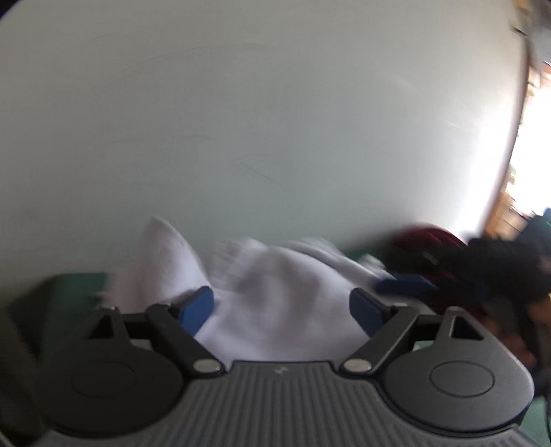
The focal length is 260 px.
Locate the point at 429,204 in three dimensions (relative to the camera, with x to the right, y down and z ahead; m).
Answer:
(0.441, -0.065, 0.684)

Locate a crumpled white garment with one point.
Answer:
(276, 295)

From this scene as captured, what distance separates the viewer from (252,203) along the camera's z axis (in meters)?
0.354

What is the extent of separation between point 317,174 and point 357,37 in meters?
0.252

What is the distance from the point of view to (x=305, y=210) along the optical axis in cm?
41.9

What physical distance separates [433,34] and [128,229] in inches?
30.02

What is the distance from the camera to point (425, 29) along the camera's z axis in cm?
40.9

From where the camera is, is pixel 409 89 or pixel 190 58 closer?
pixel 190 58

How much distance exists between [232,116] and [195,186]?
0.094m

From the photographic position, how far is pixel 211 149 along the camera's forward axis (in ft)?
0.942

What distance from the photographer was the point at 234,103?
0.278 metres

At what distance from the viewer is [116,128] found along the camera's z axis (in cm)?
21.0

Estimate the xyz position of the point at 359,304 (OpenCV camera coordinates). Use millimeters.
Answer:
(41, 43, 130)

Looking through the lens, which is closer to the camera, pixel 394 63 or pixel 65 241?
pixel 65 241

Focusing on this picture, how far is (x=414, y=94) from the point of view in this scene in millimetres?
467

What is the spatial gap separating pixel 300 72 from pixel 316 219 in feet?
0.798

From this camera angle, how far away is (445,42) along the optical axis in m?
0.462

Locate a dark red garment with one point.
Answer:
(433, 240)

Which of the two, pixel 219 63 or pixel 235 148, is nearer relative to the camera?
pixel 219 63
